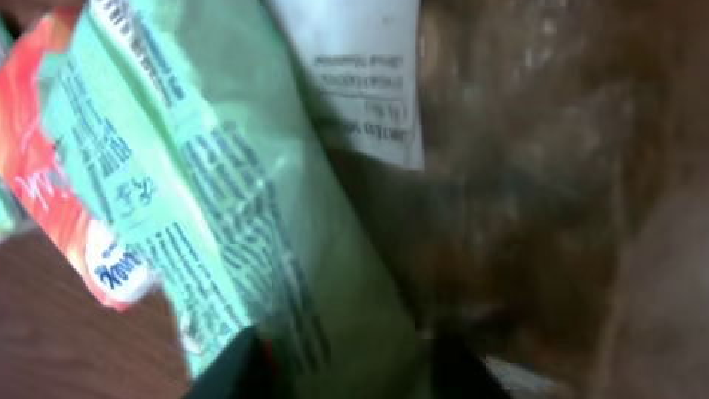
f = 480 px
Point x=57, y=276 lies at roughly 21.4cm from the camera.
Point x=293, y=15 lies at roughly 9.9cm from the camera.
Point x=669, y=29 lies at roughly 8.0cm from the camera.
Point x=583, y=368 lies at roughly 10.4cm from the camera.
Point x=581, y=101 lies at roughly 8.9cm from the camera.
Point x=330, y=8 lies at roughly 9.6cm from the camera.
